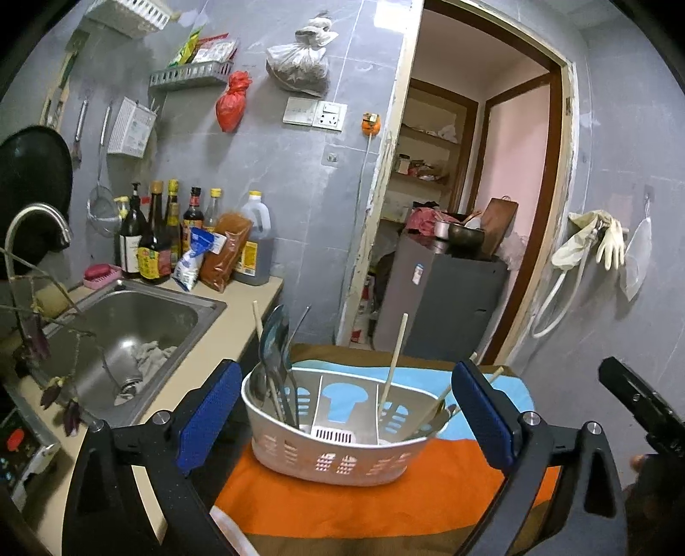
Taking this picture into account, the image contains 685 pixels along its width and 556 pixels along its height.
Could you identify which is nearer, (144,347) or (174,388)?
(174,388)

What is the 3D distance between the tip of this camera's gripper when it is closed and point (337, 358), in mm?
339

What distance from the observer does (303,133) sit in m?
0.65

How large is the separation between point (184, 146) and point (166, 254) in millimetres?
371

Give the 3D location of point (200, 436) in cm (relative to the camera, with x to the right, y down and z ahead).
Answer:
(-4.9, 5.0, 6.9)

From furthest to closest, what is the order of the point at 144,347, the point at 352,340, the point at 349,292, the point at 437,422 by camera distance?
1. the point at 352,340
2. the point at 349,292
3. the point at 144,347
4. the point at 437,422

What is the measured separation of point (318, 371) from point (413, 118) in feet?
7.24

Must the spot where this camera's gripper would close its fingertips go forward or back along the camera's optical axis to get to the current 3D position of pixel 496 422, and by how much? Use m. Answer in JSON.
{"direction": "back", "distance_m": 0.064}

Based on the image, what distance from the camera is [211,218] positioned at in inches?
27.38

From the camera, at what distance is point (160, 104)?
0.55 meters

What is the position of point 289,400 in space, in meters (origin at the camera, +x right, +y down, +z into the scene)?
(-0.051, 0.103, 0.223)

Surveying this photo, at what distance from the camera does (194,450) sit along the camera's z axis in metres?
0.06

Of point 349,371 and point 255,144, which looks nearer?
point 349,371

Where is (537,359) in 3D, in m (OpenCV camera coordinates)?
(0.841, 0.305, 0.883)

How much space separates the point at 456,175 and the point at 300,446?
215.6 cm

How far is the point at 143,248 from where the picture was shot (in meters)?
0.52

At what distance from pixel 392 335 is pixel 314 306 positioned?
0.80m

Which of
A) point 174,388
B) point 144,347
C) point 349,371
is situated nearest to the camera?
point 174,388

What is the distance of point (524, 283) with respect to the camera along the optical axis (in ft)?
3.00

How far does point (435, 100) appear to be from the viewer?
1658 millimetres

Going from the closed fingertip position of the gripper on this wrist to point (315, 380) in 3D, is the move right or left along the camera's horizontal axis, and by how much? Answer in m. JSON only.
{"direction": "left", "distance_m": 0.028}

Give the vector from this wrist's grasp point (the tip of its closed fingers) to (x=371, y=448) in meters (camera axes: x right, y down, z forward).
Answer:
(0.023, 0.094, 0.053)

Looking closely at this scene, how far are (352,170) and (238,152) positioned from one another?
1.134ft

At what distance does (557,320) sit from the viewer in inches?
30.22

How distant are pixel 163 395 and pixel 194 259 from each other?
1.335ft

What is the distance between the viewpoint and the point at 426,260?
1.23 meters

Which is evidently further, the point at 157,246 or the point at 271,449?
the point at 157,246
